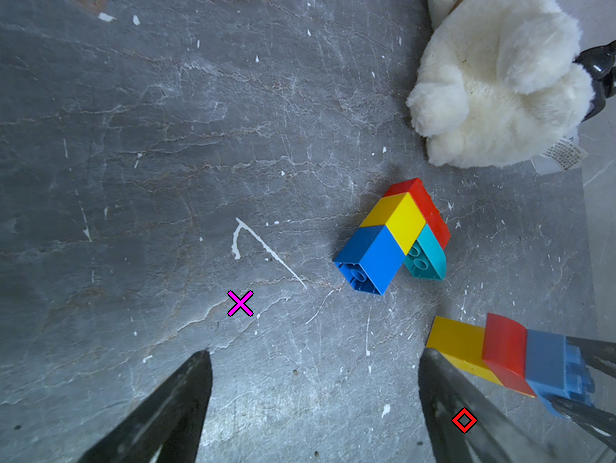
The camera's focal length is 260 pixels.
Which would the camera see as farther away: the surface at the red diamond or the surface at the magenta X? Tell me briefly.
The surface at the magenta X, I'd say.
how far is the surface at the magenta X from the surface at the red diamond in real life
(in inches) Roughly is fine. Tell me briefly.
Approximately 5 in.
